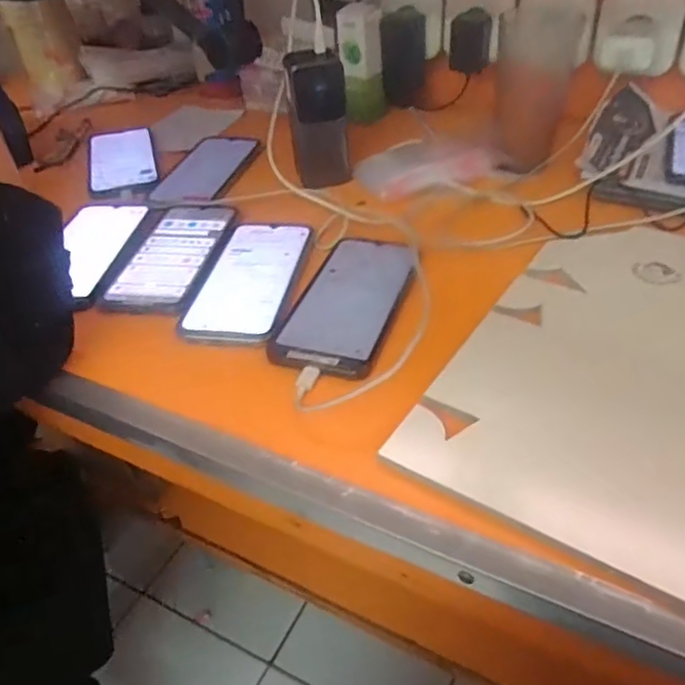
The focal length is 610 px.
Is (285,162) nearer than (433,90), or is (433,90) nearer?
(285,162)

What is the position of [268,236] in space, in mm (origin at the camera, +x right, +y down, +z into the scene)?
(-71, -102, 580)

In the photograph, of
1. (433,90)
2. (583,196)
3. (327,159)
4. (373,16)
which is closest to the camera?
(583,196)

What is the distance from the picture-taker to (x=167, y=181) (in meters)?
0.692

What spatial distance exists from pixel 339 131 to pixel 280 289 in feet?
0.756

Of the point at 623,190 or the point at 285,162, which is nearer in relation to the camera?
the point at 623,190

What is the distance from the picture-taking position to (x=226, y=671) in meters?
1.116

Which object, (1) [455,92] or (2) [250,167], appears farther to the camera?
(1) [455,92]

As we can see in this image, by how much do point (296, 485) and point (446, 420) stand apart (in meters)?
0.105

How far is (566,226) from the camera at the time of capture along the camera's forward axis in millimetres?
566

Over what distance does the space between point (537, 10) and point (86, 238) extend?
1.847 feet

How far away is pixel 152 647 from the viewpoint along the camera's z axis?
1.140 m

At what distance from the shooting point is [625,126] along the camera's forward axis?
0.698 meters

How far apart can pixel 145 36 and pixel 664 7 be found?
0.839 meters

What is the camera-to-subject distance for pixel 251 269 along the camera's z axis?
0.536 m

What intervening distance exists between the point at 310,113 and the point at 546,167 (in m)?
0.252

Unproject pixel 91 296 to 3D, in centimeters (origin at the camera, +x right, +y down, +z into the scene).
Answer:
(-21.6, -4.0, 52.0)

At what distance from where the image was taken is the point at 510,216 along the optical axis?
58.3 cm

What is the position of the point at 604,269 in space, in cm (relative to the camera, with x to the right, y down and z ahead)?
(22.4, -6.3, 51.7)

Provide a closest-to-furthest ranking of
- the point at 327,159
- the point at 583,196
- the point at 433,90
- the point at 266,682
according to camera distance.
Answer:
the point at 583,196, the point at 327,159, the point at 433,90, the point at 266,682

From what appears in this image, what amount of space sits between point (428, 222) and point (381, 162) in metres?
0.146

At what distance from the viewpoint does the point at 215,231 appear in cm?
59.4

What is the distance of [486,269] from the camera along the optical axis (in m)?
0.555
